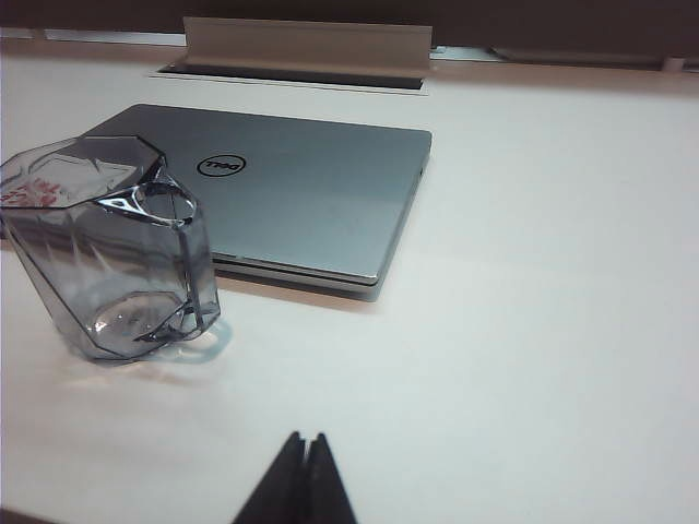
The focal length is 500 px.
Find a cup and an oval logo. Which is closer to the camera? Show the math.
Cup: pixel (104, 257), depth ≈ 22.7 cm
Oval logo: pixel (221, 166), depth ≈ 41.5 cm
Depths: 22.7 < 41.5
Closer: cup
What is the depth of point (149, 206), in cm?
21.9
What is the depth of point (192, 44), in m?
0.745
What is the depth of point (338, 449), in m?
0.228
